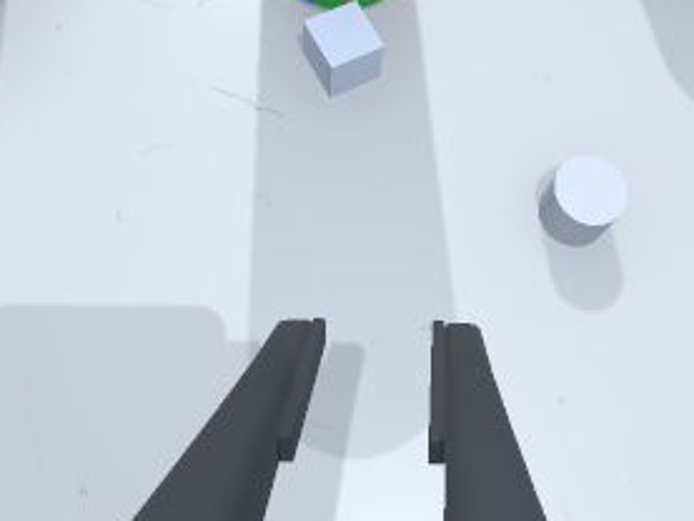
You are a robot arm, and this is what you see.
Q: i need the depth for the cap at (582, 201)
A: about 25.8 centimetres
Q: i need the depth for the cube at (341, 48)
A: about 27.2 centimetres
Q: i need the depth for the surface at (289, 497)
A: about 24.7 centimetres
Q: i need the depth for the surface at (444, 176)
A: about 28.1 centimetres
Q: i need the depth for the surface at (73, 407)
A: about 25.3 centimetres
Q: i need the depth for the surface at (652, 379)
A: about 26.2 centimetres
